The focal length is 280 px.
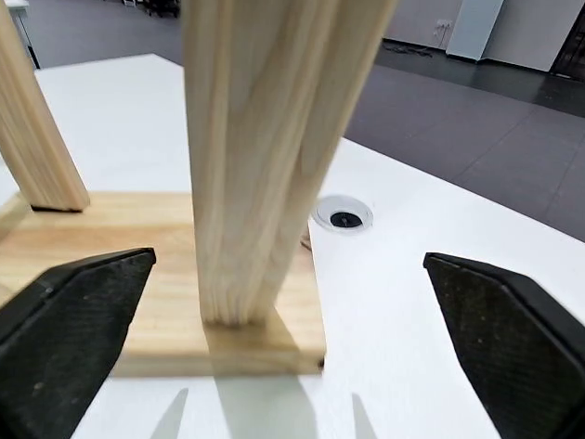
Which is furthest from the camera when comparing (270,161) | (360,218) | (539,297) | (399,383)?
(360,218)

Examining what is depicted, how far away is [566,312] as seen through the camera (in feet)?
0.18

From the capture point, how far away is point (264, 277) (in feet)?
0.41

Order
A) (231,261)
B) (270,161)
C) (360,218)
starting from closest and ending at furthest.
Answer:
(270,161), (231,261), (360,218)

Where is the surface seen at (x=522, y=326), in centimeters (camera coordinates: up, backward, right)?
(-2.2, -5.8, 4.8)

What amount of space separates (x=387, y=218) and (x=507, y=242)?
104 mm

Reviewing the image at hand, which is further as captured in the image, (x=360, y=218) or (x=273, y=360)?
(x=360, y=218)

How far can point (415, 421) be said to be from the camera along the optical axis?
13.6 cm

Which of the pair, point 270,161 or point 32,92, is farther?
point 32,92

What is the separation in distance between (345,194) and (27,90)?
254mm

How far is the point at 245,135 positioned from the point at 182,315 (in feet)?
0.39

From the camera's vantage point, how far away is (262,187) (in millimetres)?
88

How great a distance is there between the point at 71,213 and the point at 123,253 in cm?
19.2

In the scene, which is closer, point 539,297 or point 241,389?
point 539,297

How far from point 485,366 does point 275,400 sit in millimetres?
108

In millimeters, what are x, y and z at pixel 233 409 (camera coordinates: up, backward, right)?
(-95, -135, -29)

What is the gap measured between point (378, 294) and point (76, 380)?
0.573 feet

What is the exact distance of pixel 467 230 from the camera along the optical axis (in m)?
0.26

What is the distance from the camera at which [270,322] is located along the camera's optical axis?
152 mm

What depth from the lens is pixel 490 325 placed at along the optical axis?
6.7 cm

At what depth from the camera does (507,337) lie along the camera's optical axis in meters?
0.06

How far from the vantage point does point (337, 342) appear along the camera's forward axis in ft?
0.55

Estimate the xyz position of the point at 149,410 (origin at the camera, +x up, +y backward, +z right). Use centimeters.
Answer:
(-9.4, -13.2, -7.0)
